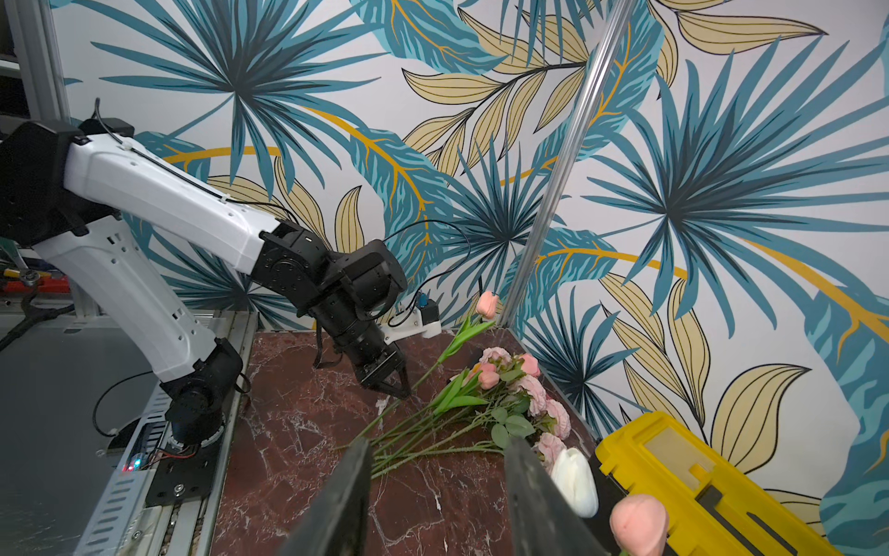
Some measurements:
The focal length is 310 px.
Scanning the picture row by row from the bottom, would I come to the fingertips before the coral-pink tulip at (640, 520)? No.
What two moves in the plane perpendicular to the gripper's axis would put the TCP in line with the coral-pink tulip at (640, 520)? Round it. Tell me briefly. Shift 15 cm right and 16 cm down.
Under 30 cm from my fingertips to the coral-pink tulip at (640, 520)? yes
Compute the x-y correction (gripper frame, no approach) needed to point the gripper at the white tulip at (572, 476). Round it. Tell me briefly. Shift 10 cm right and 15 cm down.
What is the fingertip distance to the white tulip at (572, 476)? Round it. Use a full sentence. The white tulip at (572, 476) lies roughly 21 cm from the fingertips.
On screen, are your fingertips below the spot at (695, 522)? No.
